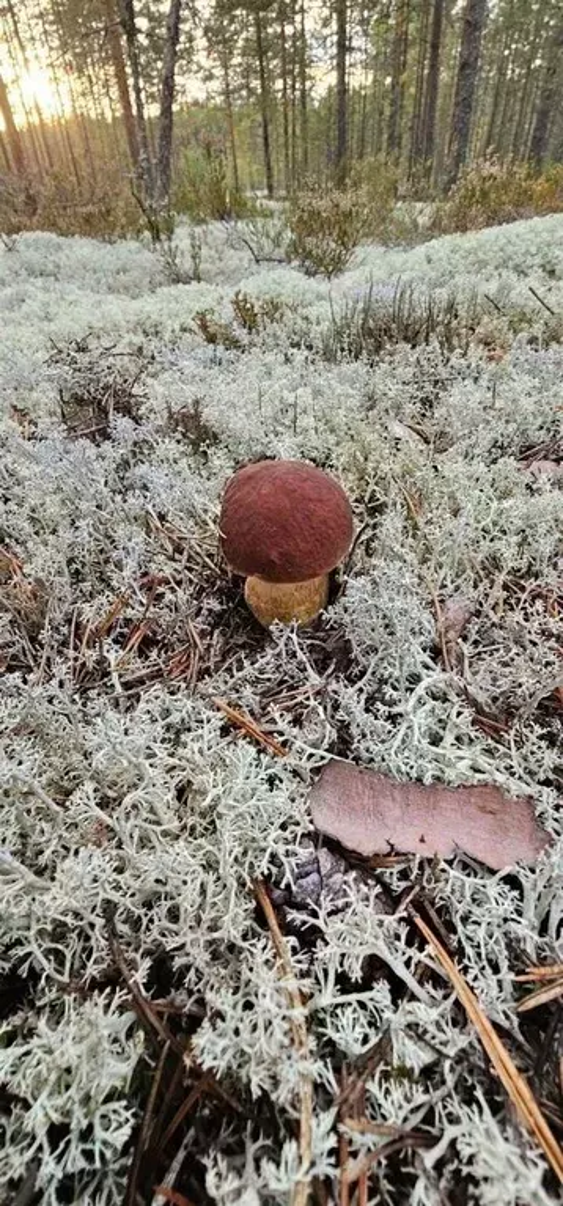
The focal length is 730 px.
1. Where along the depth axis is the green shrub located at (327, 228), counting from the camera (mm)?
About 2926 mm
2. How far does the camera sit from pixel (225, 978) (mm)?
About 632 mm
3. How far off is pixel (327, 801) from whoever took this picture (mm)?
About 760 mm
